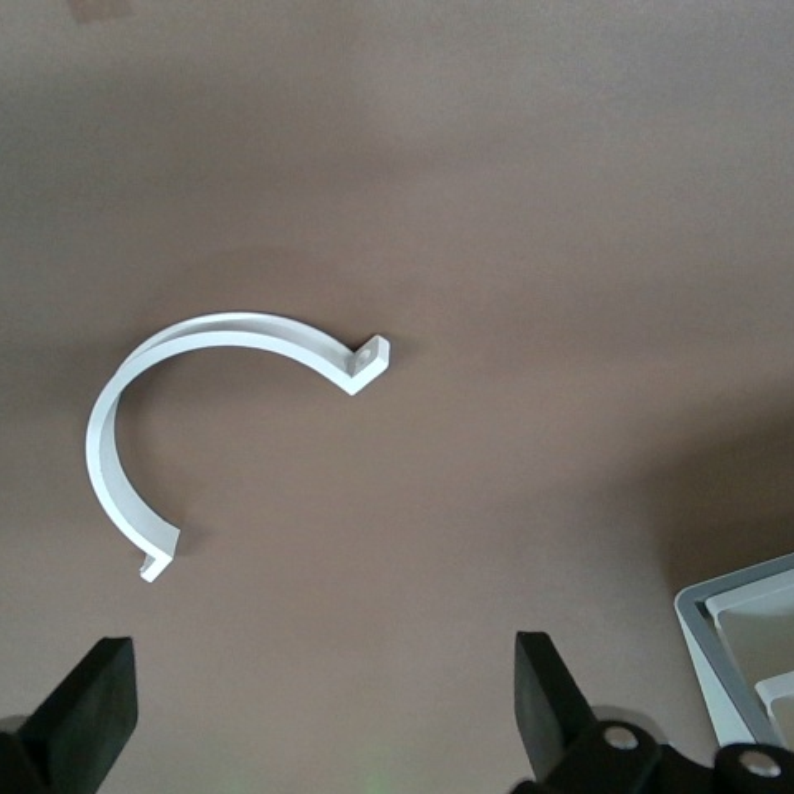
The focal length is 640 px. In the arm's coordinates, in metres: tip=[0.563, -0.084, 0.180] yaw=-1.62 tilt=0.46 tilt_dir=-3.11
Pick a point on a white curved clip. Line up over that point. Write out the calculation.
White curved clip: at (295, 339)
Going straight down, the gripper lands at: (332, 354)
Error right in the picture ~ -0.017 m
Error up in the picture ~ 0.007 m
Picture right, in the arm's axes = (cos(yaw), sin(yaw)) = (cos(-1.62), sin(-1.62)) = (-0.049, -0.999)
Picture up, in the arm's axes = (-sin(yaw), cos(yaw)) = (0.999, -0.049)
Move = error right * picture right + error up * picture up = -0.017 * (-0.049, -0.999) + 0.007 * (0.999, -0.049) = (0.008, 0.017) m
Goal = tip + move = (0.563, -0.084) + (0.008, 0.017) = (0.571, -0.067) m
Length of the move = sqrt(0.008**2 + 0.017**2) = 0.019 m
Lined up to begin with (within 0.02 m)? 0.019 < 0.02, so yes
